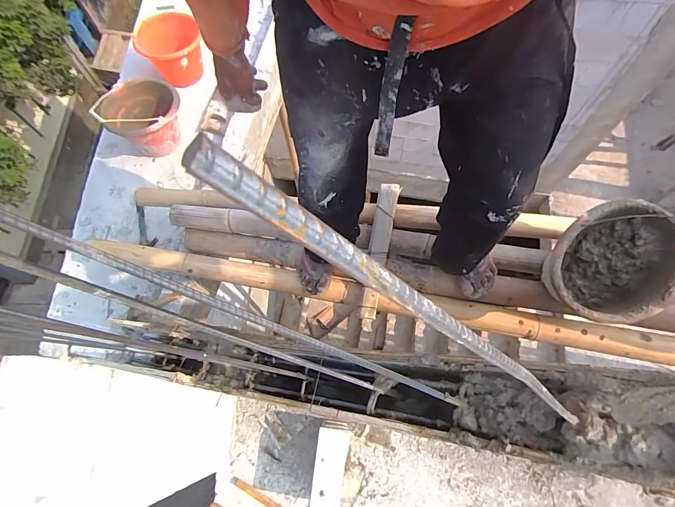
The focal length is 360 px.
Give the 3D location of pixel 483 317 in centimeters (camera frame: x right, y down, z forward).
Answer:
(40.4, 18.0, 100.7)

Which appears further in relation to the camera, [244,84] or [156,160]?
[156,160]

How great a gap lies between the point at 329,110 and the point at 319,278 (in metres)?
0.57

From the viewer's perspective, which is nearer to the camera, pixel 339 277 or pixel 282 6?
pixel 282 6

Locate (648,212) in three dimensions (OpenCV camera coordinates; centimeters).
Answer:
(68.9, -8.9, 81.6)

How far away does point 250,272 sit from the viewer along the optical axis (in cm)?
111.3

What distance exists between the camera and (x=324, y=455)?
93.00 inches

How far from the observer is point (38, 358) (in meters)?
1.12

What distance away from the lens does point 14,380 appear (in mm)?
1067

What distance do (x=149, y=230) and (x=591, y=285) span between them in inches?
55.37

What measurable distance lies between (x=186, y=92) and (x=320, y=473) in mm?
2314

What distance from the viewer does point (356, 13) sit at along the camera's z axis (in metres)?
0.47

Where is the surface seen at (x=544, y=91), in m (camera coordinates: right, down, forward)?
(0.274, -0.213, 0.492)

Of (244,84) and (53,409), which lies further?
(53,409)

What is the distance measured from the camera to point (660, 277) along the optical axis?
799mm

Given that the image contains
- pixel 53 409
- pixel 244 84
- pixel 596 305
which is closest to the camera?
pixel 244 84

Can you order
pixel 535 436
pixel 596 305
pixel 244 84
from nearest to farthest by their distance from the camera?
pixel 535 436
pixel 244 84
pixel 596 305

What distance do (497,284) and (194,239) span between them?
2.999ft

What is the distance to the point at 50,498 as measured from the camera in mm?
1106

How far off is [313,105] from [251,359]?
56.0cm

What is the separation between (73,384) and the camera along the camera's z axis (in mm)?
1228

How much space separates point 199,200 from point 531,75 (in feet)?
3.27

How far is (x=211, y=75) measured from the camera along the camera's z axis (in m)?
1.59
